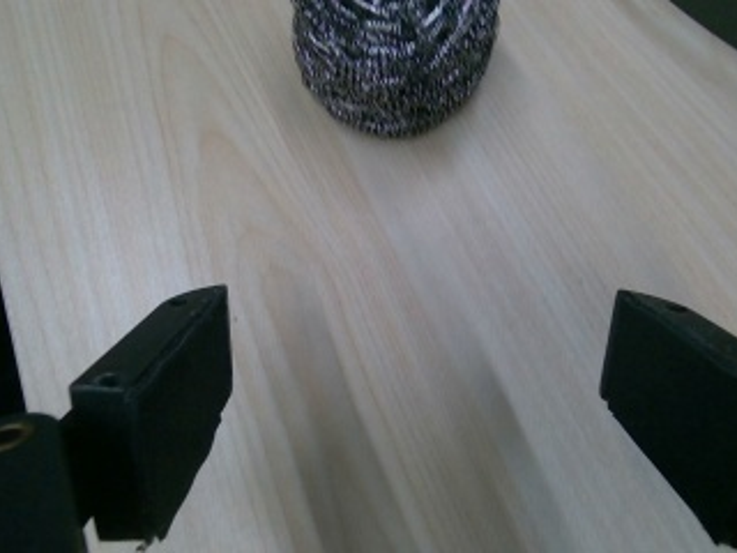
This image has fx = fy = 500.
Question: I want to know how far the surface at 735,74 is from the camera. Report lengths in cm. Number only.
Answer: 16.6

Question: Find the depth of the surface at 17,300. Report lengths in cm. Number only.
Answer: 13.9

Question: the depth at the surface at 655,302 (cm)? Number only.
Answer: 8.4

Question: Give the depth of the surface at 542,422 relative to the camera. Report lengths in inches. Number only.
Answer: 5.2

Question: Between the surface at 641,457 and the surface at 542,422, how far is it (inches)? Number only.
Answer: 1.0

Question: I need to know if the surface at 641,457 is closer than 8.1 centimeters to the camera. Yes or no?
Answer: No

